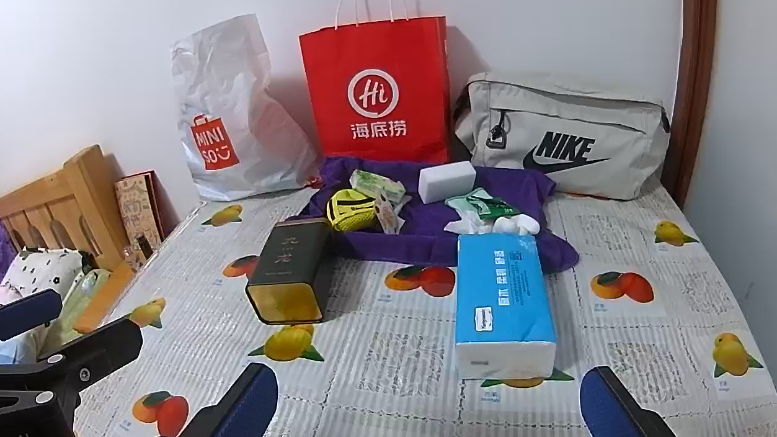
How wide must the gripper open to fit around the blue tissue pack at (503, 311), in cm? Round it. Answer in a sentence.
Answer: The breadth of the blue tissue pack at (503, 311) is about 9 cm.
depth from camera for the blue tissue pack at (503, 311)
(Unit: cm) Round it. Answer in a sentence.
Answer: The distance between the lens and the blue tissue pack at (503, 311) is 33 cm.
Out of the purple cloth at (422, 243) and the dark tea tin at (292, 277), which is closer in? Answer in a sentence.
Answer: Comparing the purple cloth at (422, 243) and the dark tea tin at (292, 277), the smaller distance from the camera belongs to the dark tea tin.
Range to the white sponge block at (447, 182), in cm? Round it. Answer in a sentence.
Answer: The white sponge block at (447, 182) is at a depth of 56 cm.
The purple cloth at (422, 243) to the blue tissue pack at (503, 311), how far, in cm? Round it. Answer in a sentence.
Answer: Between the purple cloth at (422, 243) and the blue tissue pack at (503, 311), the distance is 16 cm.
